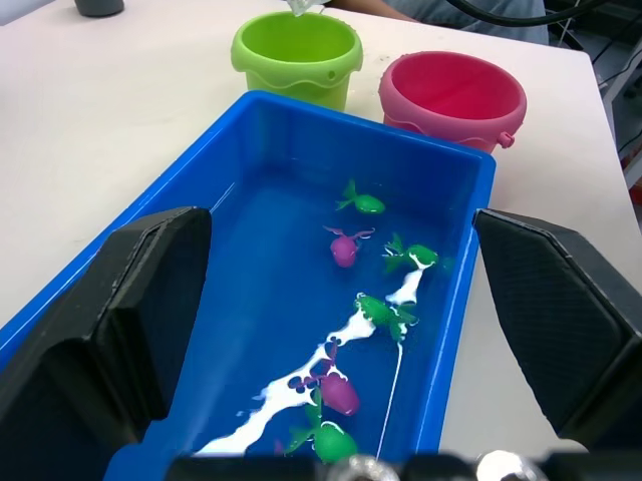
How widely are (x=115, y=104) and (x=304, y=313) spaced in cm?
33.7

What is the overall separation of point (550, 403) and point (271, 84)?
31.2 cm

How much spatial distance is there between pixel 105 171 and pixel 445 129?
0.296m

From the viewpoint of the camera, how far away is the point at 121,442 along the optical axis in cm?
6.6

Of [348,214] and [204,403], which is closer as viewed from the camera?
[204,403]

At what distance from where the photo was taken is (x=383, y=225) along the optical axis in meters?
0.310

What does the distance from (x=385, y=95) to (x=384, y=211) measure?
0.091 meters

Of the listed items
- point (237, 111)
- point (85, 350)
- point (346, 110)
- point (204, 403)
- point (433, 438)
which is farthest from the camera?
point (346, 110)

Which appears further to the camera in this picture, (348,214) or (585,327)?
(348,214)

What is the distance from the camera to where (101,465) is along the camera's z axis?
63mm

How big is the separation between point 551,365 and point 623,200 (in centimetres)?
38.9

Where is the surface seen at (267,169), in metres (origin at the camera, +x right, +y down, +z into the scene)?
(-0.048, -0.059, 0.341)

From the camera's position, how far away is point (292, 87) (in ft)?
1.067

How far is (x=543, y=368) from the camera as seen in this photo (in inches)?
2.84

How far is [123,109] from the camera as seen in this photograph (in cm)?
42.2

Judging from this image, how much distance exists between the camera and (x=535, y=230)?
2.94 inches

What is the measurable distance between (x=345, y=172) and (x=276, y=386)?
0.174 meters

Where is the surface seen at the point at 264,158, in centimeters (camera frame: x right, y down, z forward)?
(-5.0, -6.7, 33.6)

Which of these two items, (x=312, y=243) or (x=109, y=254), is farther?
(x=312, y=243)

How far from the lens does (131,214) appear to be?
218mm

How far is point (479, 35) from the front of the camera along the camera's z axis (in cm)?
60.0

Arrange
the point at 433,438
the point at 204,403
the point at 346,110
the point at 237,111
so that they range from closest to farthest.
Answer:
the point at 433,438 < the point at 204,403 < the point at 237,111 < the point at 346,110

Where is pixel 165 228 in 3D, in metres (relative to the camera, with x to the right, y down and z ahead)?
(-0.029, -0.002, 0.073)
